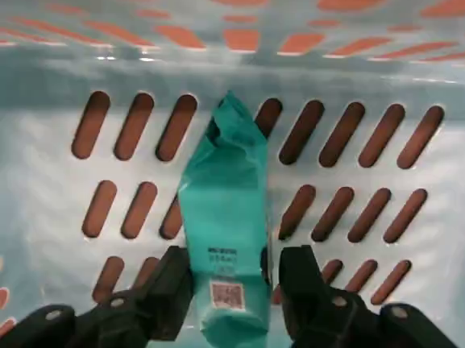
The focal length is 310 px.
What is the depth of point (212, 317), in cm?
14.1
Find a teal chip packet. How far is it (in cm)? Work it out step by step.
Pixel: (222, 187)
Edges: (184, 222), (266, 219)
Span in pixels = √((266 − 184)² + (222 − 219)²) = 82 px
Real span ≈ 3.4 cm
Depth = focal length × real span ÷ span in pixels = 310 × 3.4 ÷ 82 = 12.9 cm
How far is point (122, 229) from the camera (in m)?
0.177
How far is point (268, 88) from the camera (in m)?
0.159
